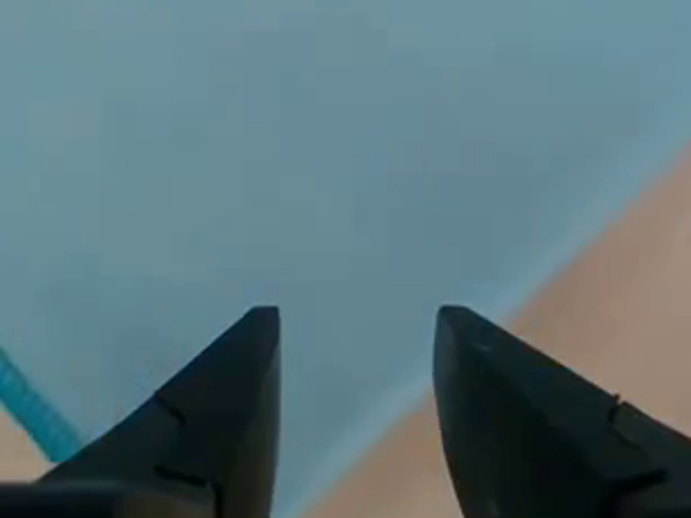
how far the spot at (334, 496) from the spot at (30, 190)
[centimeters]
8
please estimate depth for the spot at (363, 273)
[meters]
0.15
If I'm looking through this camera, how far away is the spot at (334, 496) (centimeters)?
15
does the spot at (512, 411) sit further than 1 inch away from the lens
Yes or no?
Yes
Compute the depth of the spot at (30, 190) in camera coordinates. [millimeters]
135
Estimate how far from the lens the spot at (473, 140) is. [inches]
6
